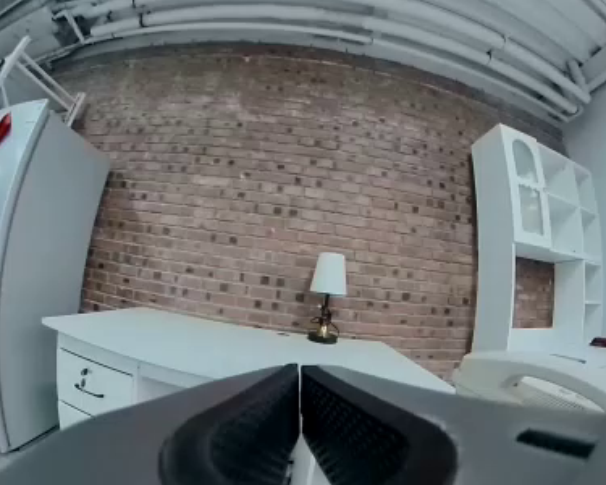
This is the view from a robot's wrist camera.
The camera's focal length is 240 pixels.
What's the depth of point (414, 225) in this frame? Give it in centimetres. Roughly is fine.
123 centimetres
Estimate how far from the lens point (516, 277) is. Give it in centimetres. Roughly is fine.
118 centimetres
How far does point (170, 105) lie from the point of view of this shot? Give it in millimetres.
1255 millimetres
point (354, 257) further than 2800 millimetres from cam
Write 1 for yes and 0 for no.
0
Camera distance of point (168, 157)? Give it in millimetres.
1199 millimetres
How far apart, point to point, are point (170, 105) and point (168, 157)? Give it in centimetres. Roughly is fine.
37 centimetres
